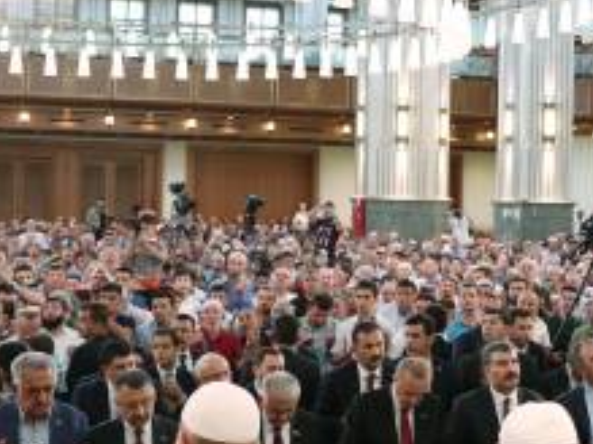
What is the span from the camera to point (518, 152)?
21.5m

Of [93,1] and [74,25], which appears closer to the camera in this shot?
[74,25]

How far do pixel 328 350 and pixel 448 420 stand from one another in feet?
9.16

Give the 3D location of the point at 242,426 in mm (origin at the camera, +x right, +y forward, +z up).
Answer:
(-129, 3121, -504)

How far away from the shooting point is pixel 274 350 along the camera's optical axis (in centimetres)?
725

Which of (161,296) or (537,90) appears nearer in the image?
(161,296)

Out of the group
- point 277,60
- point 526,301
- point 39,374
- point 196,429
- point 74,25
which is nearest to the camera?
point 196,429

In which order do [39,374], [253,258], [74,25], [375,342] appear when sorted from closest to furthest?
[39,374]
[375,342]
[253,258]
[74,25]

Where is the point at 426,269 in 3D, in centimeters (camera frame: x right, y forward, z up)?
(135, 1294, -49)

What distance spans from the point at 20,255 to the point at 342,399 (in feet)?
28.3

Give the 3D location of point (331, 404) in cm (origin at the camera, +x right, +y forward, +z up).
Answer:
(21, 729, -106)

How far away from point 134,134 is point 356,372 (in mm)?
23454

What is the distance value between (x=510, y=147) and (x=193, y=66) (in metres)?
9.52

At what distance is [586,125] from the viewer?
2753cm

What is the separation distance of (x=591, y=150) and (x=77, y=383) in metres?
22.7

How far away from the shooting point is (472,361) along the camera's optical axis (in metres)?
7.49

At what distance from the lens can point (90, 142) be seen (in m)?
31.1

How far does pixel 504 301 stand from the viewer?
9647mm

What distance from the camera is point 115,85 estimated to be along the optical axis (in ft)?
93.4

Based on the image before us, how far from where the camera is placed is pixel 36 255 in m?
15.3

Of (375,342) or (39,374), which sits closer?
(39,374)

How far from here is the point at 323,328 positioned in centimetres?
958

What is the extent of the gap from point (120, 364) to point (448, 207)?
1616 centimetres
